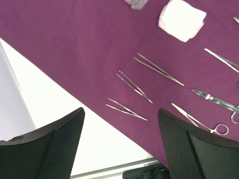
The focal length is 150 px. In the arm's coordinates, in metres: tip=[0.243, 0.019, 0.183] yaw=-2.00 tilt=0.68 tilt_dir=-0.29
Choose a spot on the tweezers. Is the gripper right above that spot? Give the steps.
Tweezers: at (127, 109)
Going straight down, the gripper lands at: (130, 85)
Error right in the image ≈ -0.006 m
Error up in the image ≈ -0.054 m
Image right, in the arm's axes = (cos(yaw), sin(yaw)) = (cos(-2.00), sin(-2.00)) = (-0.416, -0.909)
Image up, in the arm's axes = (-sin(yaw), cos(yaw)) = (0.909, -0.416)
Move = error right × image right + error up × image up = -0.006 × (-0.416, -0.909) + (-0.054) × (0.909, -0.416) = (-0.047, 0.028) m
New position = tip + move = (0.243, 0.019) + (-0.047, 0.028) = (0.196, 0.047) m
Distance to move = √((-0.047)² + 0.028²) = 0.055 m
Lined up (within 0.02 m)? 0.055 ≥ 0.02, so no
